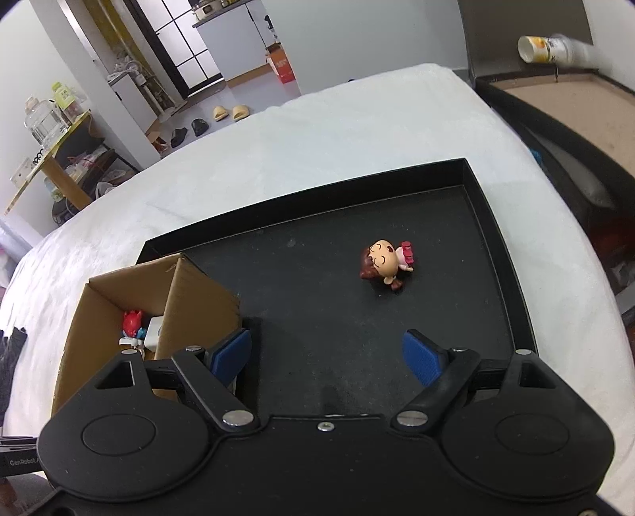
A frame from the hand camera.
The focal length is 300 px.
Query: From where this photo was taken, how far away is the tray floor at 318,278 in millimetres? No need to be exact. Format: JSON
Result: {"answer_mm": 244}
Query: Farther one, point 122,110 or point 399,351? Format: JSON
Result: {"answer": "point 122,110"}
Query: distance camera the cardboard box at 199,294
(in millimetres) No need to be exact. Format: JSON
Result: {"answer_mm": 183}
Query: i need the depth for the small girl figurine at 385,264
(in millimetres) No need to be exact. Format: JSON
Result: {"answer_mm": 202}
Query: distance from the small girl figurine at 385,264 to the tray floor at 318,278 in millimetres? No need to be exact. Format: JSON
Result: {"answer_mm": 65}
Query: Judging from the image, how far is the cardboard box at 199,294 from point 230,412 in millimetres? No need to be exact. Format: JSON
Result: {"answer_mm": 141}
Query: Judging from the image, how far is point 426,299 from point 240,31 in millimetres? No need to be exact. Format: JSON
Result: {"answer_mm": 2417}
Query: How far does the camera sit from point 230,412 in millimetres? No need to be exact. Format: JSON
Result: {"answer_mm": 58}
